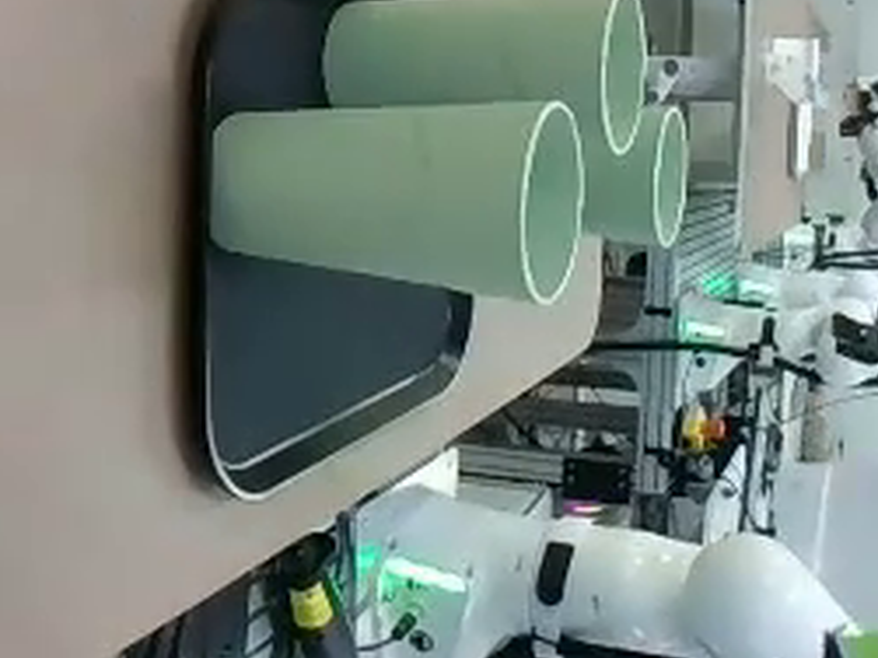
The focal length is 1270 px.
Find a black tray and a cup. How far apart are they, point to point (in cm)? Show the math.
Black tray: at (309, 355), depth ≈ 67.9 cm
Cup: at (442, 197), depth ≈ 51.4 cm
Offset across the image ≈ 11.1 cm
Depth offset = 67.9 - 51.4 = 16.5 cm
Distance = √(offset across the image² + depth offset²) = √(11.1² + 16.5²) = 19.9 cm
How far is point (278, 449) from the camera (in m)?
0.653
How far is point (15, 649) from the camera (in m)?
0.462
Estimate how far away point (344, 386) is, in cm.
72.6
